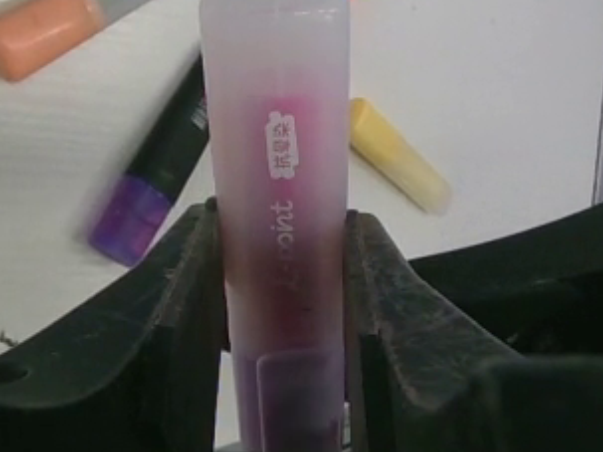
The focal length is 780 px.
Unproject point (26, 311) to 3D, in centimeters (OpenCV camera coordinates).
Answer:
(-10.7, 3.3, 31.1)

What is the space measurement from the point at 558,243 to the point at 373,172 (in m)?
0.288

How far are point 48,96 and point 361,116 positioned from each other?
17.2 cm

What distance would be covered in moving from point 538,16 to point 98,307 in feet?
1.746

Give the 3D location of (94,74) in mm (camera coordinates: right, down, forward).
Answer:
(-84, -62, 313)

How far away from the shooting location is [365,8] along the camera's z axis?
42.4 cm

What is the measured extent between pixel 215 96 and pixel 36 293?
0.216 m

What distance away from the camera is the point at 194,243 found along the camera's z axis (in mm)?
123

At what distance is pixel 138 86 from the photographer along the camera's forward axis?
329mm

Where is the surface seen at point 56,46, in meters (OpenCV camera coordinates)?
(-0.090, -0.066, 0.282)

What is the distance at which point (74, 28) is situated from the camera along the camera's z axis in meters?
0.286

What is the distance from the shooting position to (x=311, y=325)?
146mm

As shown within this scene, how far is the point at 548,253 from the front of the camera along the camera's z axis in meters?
0.165

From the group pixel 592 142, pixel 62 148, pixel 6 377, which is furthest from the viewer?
pixel 592 142

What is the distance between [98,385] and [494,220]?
0.515 m

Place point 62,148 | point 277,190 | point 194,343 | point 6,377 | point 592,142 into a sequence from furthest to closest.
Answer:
point 592,142, point 62,148, point 277,190, point 194,343, point 6,377

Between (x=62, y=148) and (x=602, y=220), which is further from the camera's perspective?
(x=62, y=148)

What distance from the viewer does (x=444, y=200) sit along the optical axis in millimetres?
489

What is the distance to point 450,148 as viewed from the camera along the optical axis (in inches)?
19.88

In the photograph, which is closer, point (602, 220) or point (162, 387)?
point (162, 387)

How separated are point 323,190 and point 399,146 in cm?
31.5

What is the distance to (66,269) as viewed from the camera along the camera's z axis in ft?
1.053

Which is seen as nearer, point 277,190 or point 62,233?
point 277,190
